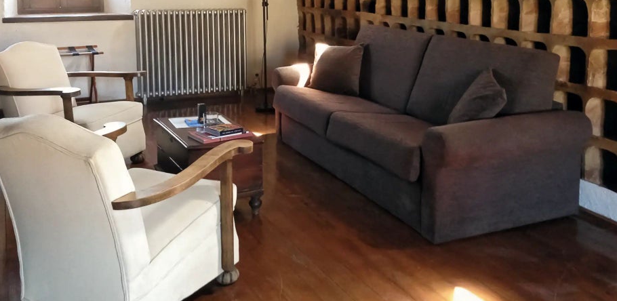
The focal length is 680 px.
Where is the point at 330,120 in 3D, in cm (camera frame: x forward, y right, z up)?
(422, 14, 19)

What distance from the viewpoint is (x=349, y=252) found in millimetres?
3248

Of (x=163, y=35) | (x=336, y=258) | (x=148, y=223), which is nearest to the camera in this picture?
(x=148, y=223)

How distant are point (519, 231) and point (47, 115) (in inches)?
92.9

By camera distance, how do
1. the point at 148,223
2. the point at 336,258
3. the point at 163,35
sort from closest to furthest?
the point at 148,223
the point at 336,258
the point at 163,35

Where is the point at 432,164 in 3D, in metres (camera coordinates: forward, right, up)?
(3.22, 0.59, -0.07)

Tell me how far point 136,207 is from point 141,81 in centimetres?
460

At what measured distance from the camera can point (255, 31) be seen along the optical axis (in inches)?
283

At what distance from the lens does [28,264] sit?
2488 millimetres

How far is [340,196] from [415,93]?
84 cm

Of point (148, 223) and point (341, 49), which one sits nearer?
point (148, 223)

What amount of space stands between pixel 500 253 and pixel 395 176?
2.23 feet

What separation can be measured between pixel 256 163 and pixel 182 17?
334 cm

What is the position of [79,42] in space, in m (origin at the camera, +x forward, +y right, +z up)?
(6.33, -2.13, 1.01)

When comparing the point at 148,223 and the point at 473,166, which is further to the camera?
the point at 473,166

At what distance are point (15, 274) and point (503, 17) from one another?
3023 mm

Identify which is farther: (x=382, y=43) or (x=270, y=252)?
(x=382, y=43)

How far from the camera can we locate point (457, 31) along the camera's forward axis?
4501mm

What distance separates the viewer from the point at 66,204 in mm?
2278

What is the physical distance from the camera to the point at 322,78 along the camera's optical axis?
4954mm

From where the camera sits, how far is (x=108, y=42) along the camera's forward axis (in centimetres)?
645

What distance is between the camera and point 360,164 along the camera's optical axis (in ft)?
13.0

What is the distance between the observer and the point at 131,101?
187 inches
